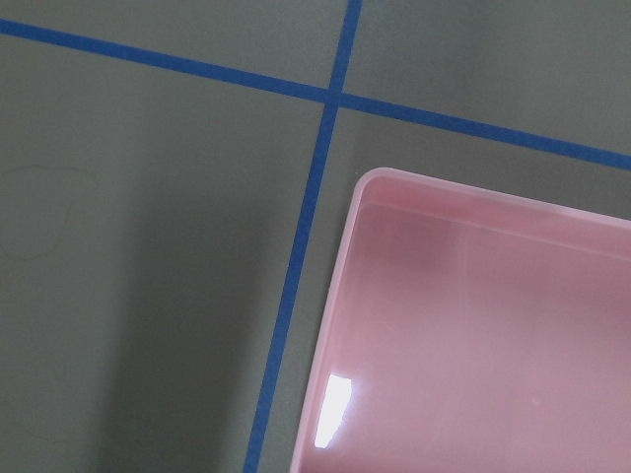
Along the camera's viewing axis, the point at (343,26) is 32.0 cm out.
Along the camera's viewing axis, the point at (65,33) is 32.3 cm out.
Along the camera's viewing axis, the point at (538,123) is 31.9 cm out.
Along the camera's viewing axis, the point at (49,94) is 32.4 cm out.
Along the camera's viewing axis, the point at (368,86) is 32.0 cm out.
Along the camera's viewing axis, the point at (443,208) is 28.6 cm out.
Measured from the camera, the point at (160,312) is 32.6 cm away.
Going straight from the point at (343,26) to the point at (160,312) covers 24.1 cm.
